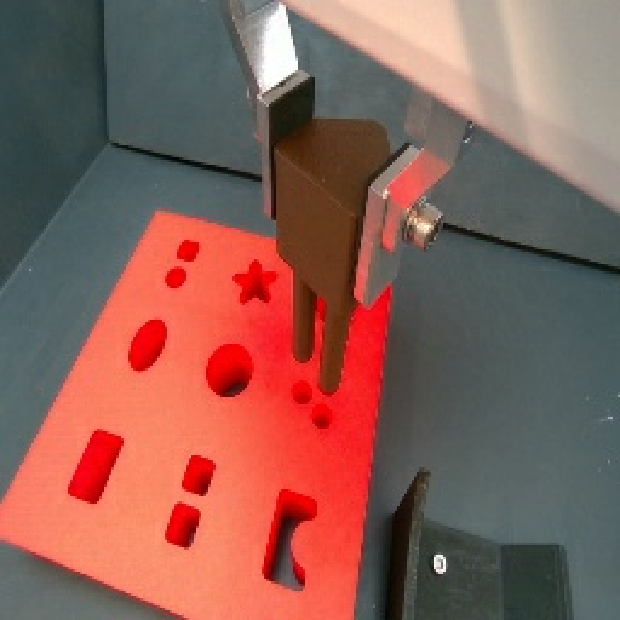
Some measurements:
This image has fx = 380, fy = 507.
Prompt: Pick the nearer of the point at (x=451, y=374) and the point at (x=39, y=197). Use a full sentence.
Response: Between the point at (x=451, y=374) and the point at (x=39, y=197), the lens is nearest to the point at (x=451, y=374).

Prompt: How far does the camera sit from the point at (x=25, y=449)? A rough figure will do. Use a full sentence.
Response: Looking through the camera, the point at (x=25, y=449) is about 31 cm away.

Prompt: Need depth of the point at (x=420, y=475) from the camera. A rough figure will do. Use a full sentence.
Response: The point at (x=420, y=475) lies at roughly 23 cm from the camera.

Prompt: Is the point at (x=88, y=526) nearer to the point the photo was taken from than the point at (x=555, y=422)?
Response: yes

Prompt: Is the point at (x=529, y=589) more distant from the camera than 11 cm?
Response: yes

